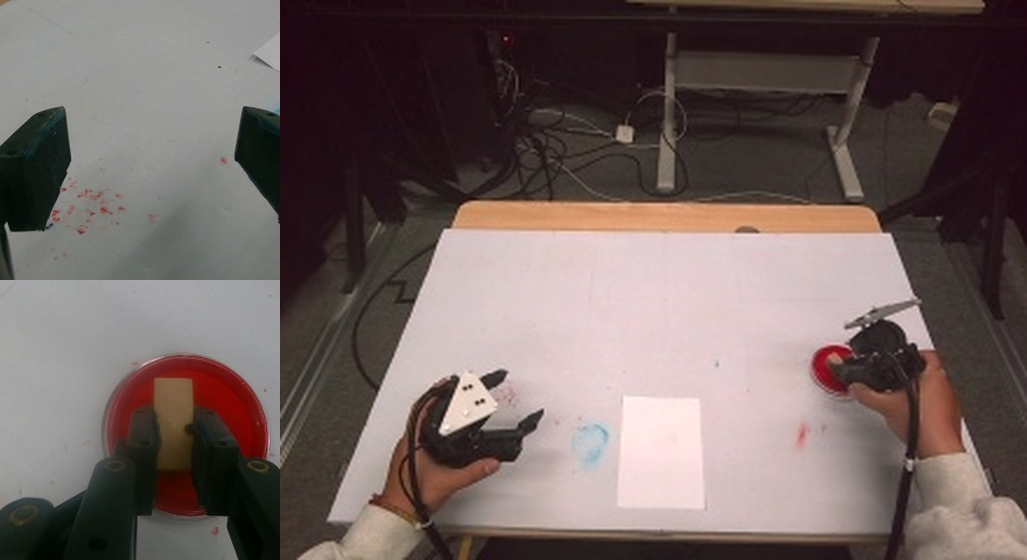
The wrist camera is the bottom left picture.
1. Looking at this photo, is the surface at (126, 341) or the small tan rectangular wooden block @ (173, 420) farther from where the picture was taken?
The surface at (126, 341) lies farther out.
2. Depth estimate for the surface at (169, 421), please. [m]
Roughly 0.095 meters from the viewpoint.
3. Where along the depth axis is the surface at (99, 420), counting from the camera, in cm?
13.3 centimeters.
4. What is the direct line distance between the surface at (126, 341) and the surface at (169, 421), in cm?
About 6.8 centimeters, straight-line.
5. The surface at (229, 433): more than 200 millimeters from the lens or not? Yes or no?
No
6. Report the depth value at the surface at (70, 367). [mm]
Depth: 138 millimeters.
